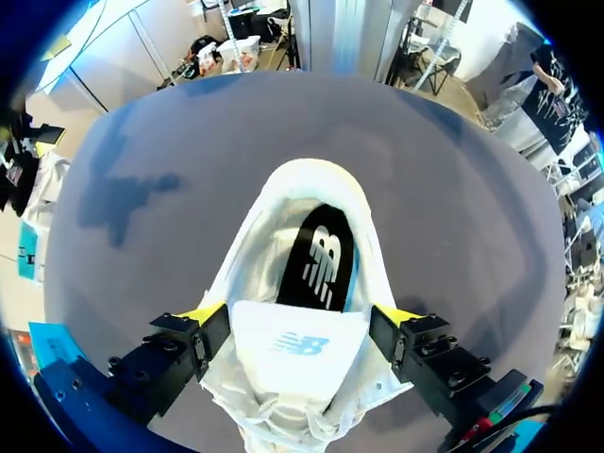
[request] How far does the camera sit from the insole near column 321, row 260?
[reply] About 146 millimetres.
[request] Is it more than 40 millimetres from the camera to the tongue near column 297, row 344? Reply YES or NO.
[reply] YES.
[request] depth from camera for the table near column 453, row 209
[reply] About 202 millimetres.
[request] does pixel column 370, row 263 exceed 40 millimetres in distance from the camera
Reply YES or NO.
[reply] YES.
[request] Say whether pixel column 303, row 75 is located less than 100 millimetres from the camera that shot this. Reply YES or NO.
[reply] NO.
